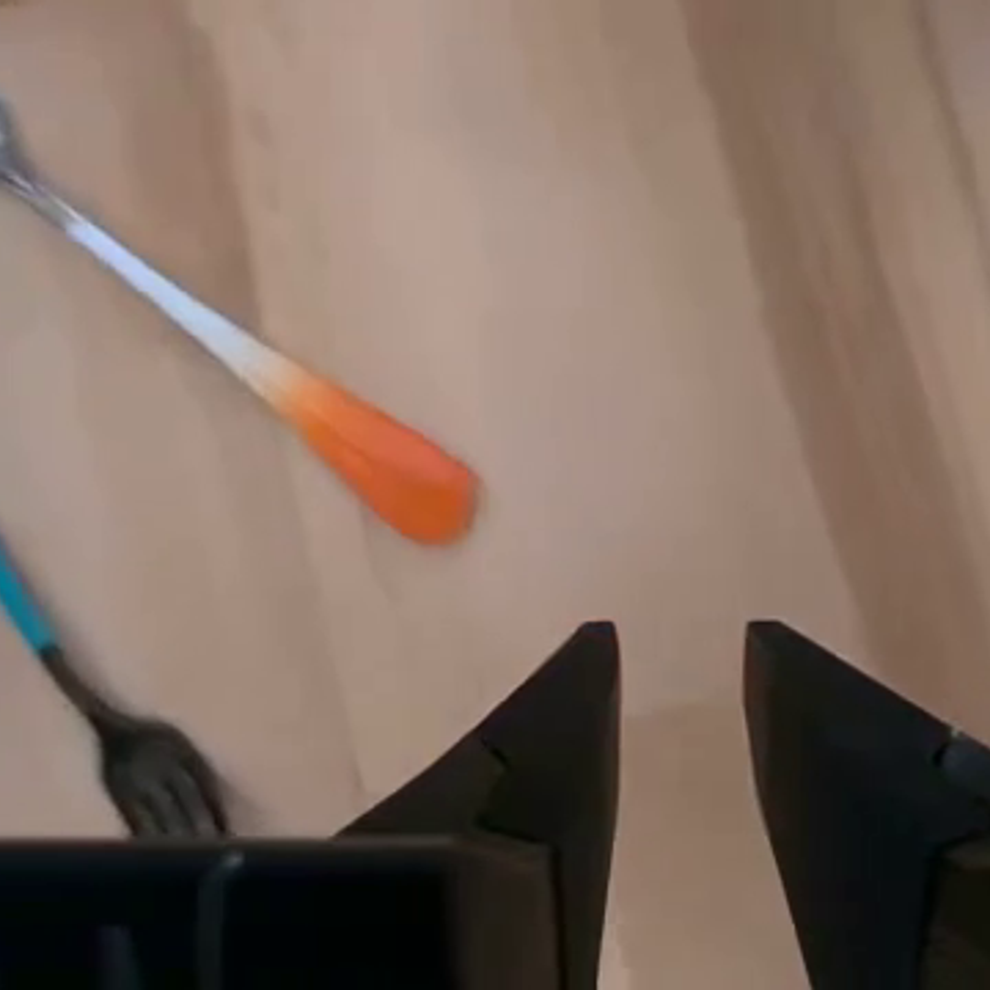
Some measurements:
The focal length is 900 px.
How far ahead, along the approach direction, is the orange-handled fork seen at <191, 328> from the gripper fingers?
(1) 10 centimeters
(2) 5 centimeters
(3) 3 centimeters
(1)
How far do the fingertips need to slide left or right to match up with the orange-handled fork seen at <191, 328>?
(1) right 10 centimeters
(2) left 10 centimeters
(2)
